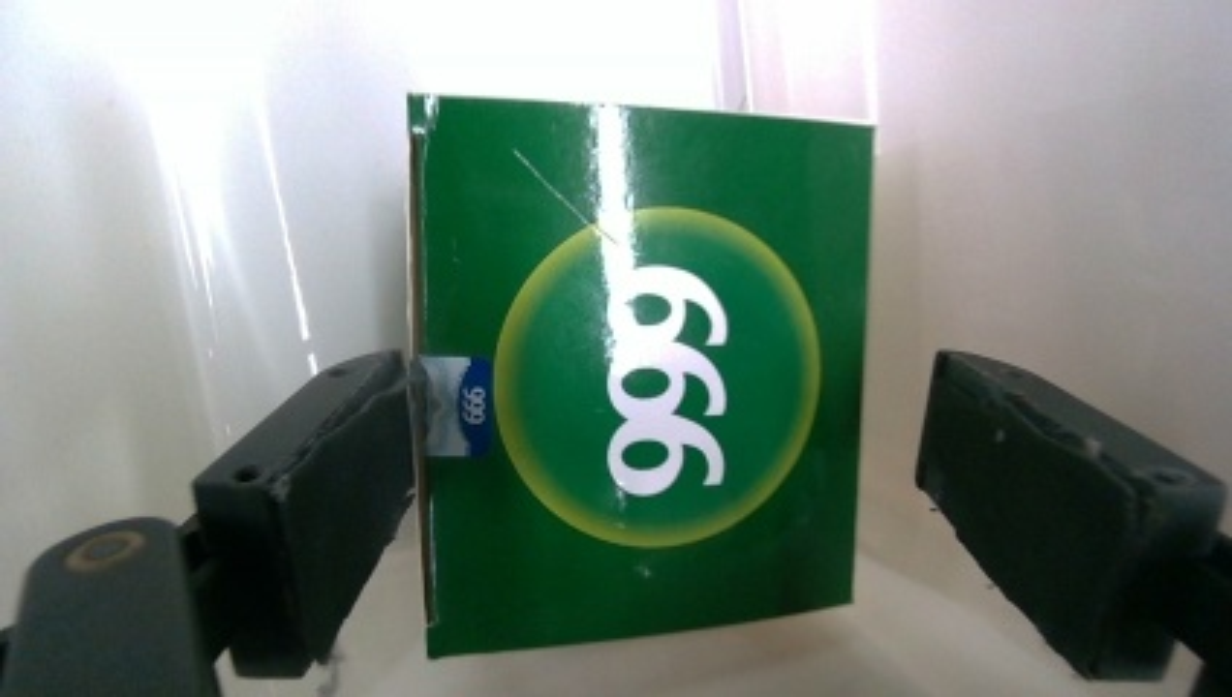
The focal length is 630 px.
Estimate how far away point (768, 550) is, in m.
0.09
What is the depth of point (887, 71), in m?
0.19
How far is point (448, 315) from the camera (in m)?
0.08
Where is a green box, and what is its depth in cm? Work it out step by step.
Position in the image: (640, 262)
Opposite edges: (640, 108), (640, 634)
Size in the image = 634 - 108 = 526 px
Real size ~ 7.4 cm
Distance from the camera = focal length * real size / size in the image = 630 * 7.4 / 526 = 8.9 cm
